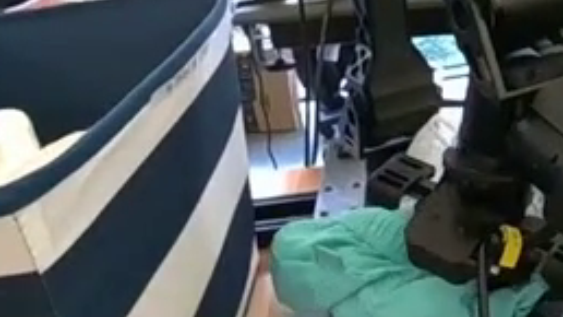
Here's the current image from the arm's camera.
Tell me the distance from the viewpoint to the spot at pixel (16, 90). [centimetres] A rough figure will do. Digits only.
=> 67
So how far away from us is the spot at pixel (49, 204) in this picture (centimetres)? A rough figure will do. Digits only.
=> 30
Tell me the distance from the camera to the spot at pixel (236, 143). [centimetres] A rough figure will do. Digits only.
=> 60
